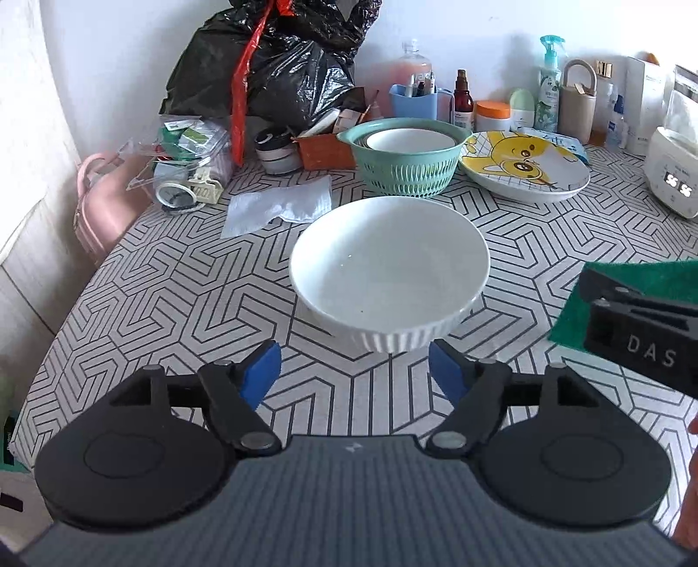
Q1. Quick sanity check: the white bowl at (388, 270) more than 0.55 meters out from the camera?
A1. no

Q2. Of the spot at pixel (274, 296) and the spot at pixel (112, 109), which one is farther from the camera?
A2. the spot at pixel (112, 109)

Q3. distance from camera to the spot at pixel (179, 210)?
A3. about 0.443 meters

